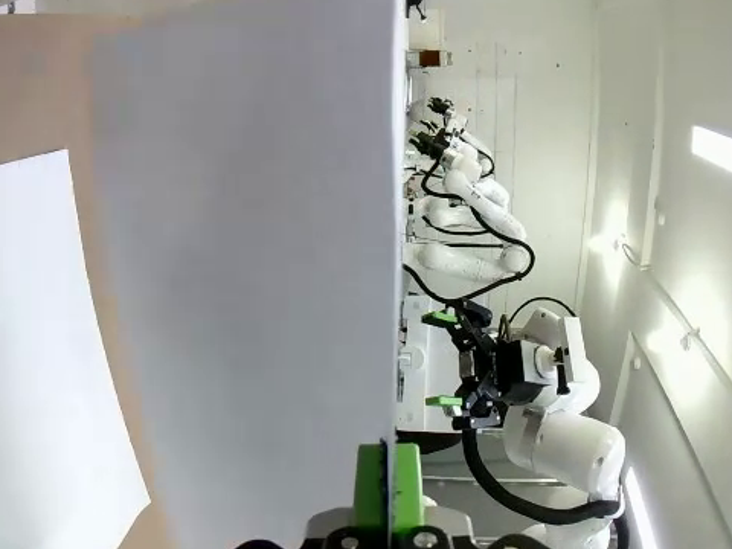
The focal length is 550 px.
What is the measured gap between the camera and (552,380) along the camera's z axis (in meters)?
0.63

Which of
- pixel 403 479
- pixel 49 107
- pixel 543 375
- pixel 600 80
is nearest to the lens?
pixel 403 479

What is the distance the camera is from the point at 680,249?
310.8 cm

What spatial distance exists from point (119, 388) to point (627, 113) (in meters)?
4.35

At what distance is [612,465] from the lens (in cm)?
64.9

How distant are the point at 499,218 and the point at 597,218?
3009mm

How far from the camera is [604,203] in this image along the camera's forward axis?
4.51 m

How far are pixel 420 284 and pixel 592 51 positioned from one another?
3.49 metres

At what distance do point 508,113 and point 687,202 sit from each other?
2.12 m

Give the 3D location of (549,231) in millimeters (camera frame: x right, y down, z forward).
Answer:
(1728, -419, 4984)

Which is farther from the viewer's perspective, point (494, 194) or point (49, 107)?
point (494, 194)

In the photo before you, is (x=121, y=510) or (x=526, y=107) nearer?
(x=121, y=510)

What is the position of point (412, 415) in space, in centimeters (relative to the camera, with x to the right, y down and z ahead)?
(21.0, 63.1, 240.7)

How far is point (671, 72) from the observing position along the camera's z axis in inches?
119.42

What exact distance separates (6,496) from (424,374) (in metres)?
2.18

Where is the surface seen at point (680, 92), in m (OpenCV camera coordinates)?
(1.975, -1.166, 2.946)

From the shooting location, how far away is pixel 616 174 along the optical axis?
13.814 feet

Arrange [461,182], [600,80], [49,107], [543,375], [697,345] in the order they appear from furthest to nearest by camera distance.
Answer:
[600,80] > [697,345] > [461,182] > [543,375] > [49,107]

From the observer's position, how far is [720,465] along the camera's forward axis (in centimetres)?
245.9

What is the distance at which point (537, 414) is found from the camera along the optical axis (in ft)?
2.27

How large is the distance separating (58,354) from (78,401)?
40mm

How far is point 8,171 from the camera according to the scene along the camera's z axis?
26.9 centimetres

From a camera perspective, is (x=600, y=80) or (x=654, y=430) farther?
(x=600, y=80)
